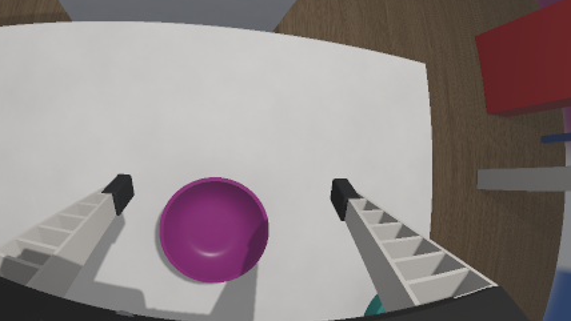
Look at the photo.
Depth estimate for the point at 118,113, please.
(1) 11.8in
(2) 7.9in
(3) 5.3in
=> 2
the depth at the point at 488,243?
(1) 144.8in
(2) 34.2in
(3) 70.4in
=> 3
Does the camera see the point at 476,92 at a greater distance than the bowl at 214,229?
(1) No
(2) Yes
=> 2
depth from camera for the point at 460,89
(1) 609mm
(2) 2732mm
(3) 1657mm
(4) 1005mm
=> 3
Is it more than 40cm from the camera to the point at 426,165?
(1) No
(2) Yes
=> 1
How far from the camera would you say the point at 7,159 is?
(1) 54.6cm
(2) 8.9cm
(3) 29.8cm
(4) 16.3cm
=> 4
